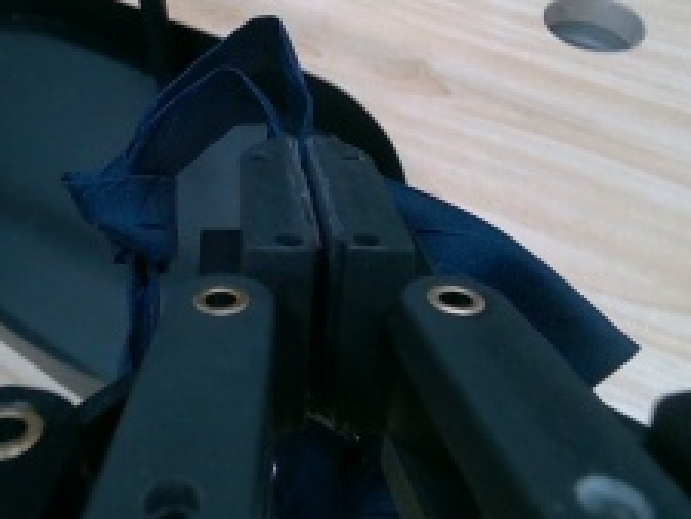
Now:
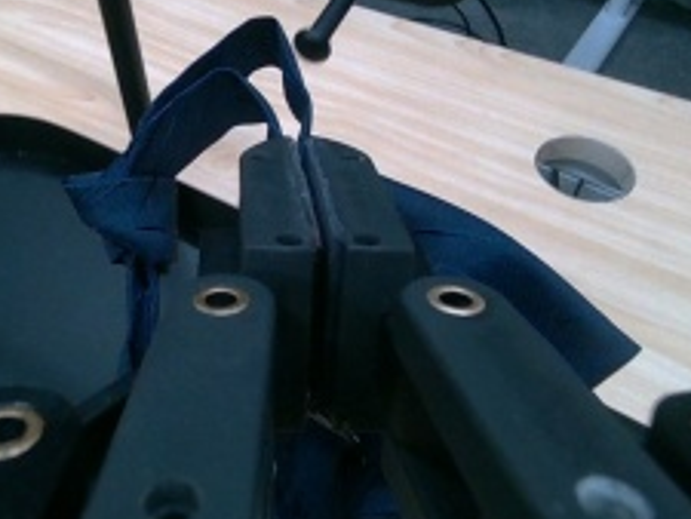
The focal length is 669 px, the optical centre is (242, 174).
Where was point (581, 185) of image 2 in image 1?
[591, 40]
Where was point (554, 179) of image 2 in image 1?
[562, 35]
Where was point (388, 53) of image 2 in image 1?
out of view
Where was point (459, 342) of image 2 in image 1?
on the gripper
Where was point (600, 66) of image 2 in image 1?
hidden
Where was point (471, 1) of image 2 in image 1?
out of view
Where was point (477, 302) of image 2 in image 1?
on the gripper
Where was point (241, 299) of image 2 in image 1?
on the gripper
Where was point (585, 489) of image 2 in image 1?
on the gripper
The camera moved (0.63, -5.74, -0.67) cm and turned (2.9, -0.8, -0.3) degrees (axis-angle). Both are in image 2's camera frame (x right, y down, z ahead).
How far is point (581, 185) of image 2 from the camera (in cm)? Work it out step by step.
Same point in image 1: (591, 40)
Lens distortion: small
Without the rotation = (591, 40) rotated by (-2.9, 0.8, 0.3) degrees = (600, 76)
Disparity in y = 76 − 185 = -109 px
Pixels from centre = 76 − 174 = -98 px
Depth = (focal length × move down − pixels from centre × move ahead) ÷ disparity = (669 × (-5.74) − (-98) × (-0.67)) ÷ (-109) = (-3840.06 − 65.66) ÷ (-109) = -3905.72 ÷ (-109) = 35.8 cm
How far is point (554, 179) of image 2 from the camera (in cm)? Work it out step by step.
Same point in image 1: (562, 35)
Lens distortion: small
Without the rotation = (562, 35) rotated by (-2.9, 0.8, 0.3) degrees = (571, 71)
Disparity in y = 71 − 179 = -108 px
Pixels from centre = 71 − 174 = -103 px
Depth = (focal length × move down − pixels from centre × move ahead) ÷ disparity = (669 × (-5.74) − (-103) × (-0.67)) ÷ (-108) = (-3840.06 − 69.01) ÷ (-108) = -3909.07 ÷ (-108) = 36.2 cm
